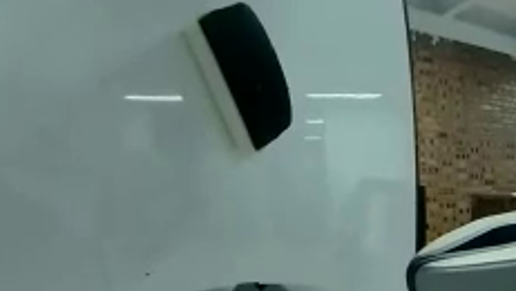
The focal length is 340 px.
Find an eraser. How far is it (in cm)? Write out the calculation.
Pixel: (244, 77)
Edge pixels: (213, 10), (274, 139)
Size in the image = sqrt((274 - 213)**2 + (139 - 10)**2) = 143 px
Actual size ~ 12.4 cm
Depth = focal length * actual size / size in the image = 340 * 12.4 / 143 = 29.5 cm
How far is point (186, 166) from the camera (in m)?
0.248
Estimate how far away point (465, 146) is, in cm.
246.4
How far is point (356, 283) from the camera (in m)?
0.440
